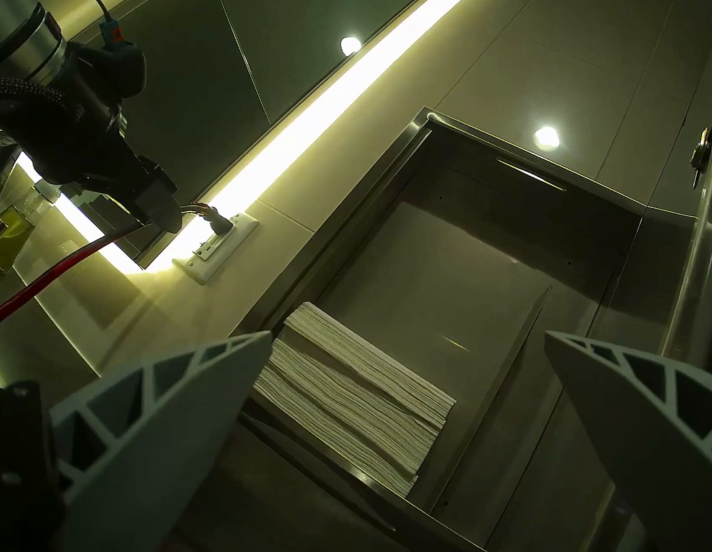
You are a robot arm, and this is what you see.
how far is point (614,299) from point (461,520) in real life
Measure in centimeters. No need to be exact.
34 centimetres
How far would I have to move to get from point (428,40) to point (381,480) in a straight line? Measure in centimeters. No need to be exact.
81 centimetres
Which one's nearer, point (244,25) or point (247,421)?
point (247,421)
